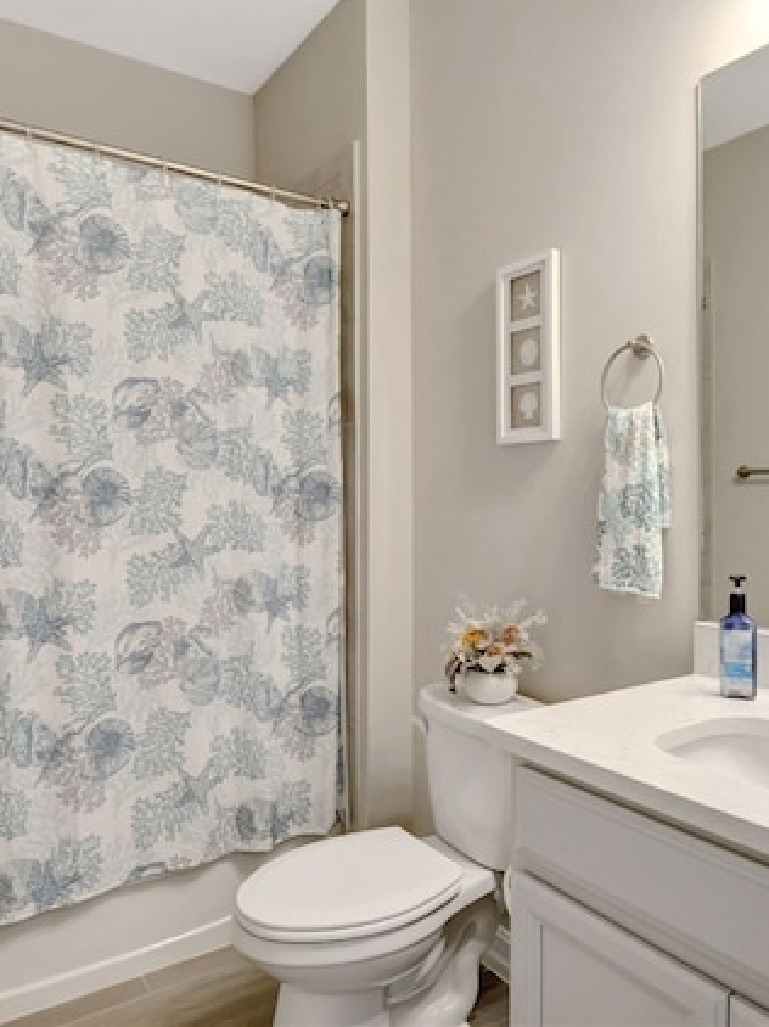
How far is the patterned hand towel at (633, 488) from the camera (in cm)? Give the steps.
Opposite edges: (642, 403), (634, 596)
True span ≈ 37.7 cm
Apparent span = √((642 − 634)² + (596 − 403)²) = 193 px
Focal length ≈ 730 px
Depth = focal length × true span ÷ apparent span = 730 × 37.7 ÷ 193 = 142.6 cm
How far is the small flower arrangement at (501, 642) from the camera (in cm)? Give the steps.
Opposite edges: (448, 647), (538, 647)
True span ≈ 20.4 cm
Apparent span = 538 − 448 = 90 px
Depth = focal length × true span ÷ apparent span = 730 × 20.4 ÷ 90 = 165.5 cm
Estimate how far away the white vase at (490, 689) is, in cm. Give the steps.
Opposite edges: (454, 685), (518, 688)
True span ≈ 14.4 cm
Apparent span = √((518 − 454)² + (688 − 685)²) = 64 px
Depth = focal length × true span ÷ apparent span = 730 × 14.4 ÷ 64 = 164.2 cm
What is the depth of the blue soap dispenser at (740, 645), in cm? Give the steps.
Opposite edges: (738, 575), (738, 699)
True span ≈ 21.0 cm
Apparent span = 699 − 575 = 124 px
Depth = focal length × true span ÷ apparent span = 730 × 21.0 ÷ 124 = 123.6 cm
